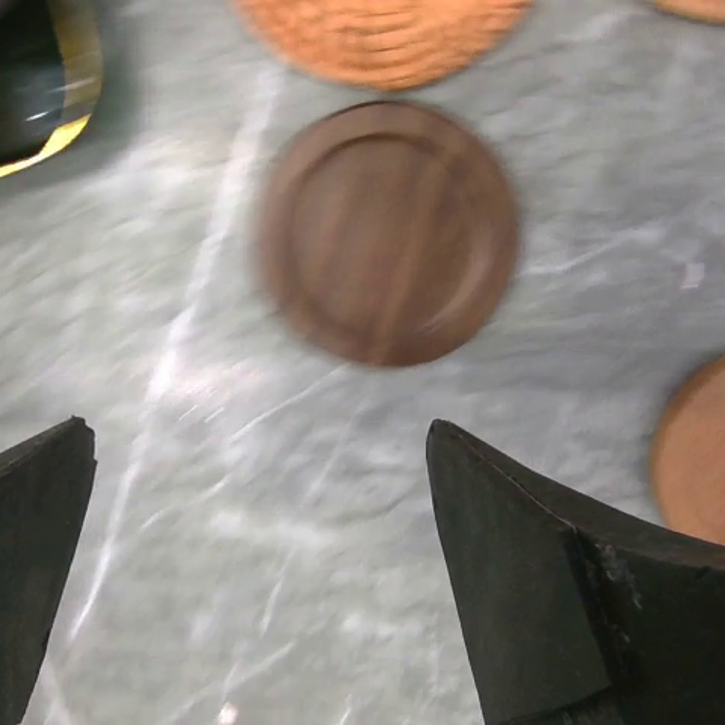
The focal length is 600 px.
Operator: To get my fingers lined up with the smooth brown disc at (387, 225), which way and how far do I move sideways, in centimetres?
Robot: right 4.1 cm
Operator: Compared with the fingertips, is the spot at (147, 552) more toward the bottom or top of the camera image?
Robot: bottom
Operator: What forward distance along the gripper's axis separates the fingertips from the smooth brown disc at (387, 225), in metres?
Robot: approx. 0.082 m
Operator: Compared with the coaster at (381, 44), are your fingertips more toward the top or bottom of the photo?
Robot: bottom
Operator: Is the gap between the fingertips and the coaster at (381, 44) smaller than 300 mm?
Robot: yep
